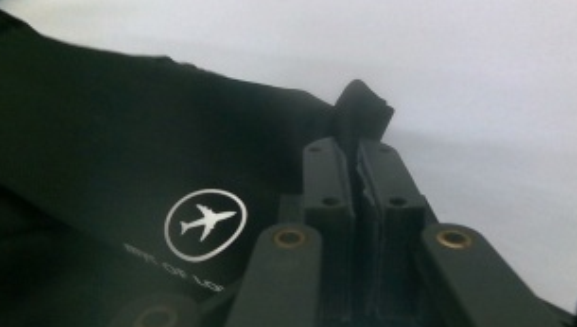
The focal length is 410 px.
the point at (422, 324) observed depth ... 7.1 centimeters
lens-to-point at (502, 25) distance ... 21.0 centimeters
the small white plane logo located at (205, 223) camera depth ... 14.5 centimeters
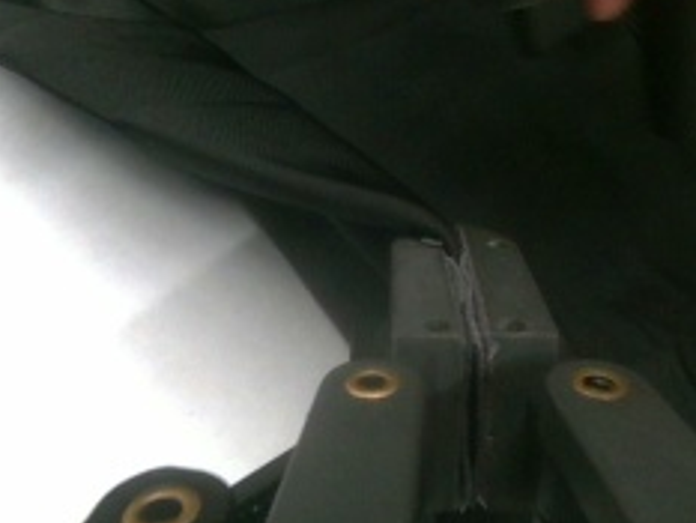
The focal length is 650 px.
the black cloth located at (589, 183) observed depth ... 18.9 centimeters
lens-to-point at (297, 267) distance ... 14.6 centimeters
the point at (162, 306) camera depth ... 13.8 centimeters
